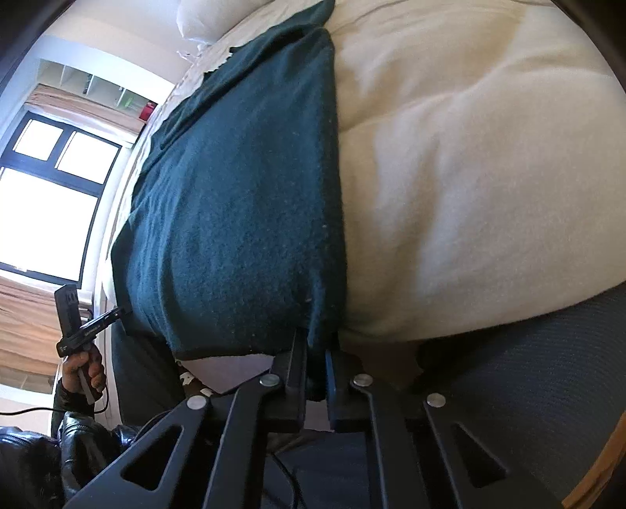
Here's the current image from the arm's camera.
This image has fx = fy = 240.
Find the distance between the spot at (x=376, y=310) and the camera.
Answer: 10.4 cm
Seen from the camera, which is farther off, the spot at (x=399, y=182) or the spot at (x=178, y=146)?
Answer: the spot at (x=178, y=146)
Estimate depth: the spot at (x=327, y=286).
Answer: 9.7 cm
I need to know if the spot at (x=253, y=87) is closer than 8 cm to the camera. (yes/no)
Answer: no
What's the as-the-crow-flies distance from the spot at (x=169, y=323) to the spot at (x=327, y=286)?
Answer: 16.3 cm
I need the actual distance from the spot at (x=399, y=182) to the spot at (x=376, y=310), not the on-screen one.
Answer: 5.6 cm
What is the distance between the spot at (x=253, y=87) and the spot at (x=228, y=238), measured point to point?
Answer: 17.6 cm
How far is the spot at (x=169, y=323) beyond the spot at (x=228, y=238) as seen from the camera?
Answer: 4.1 cm
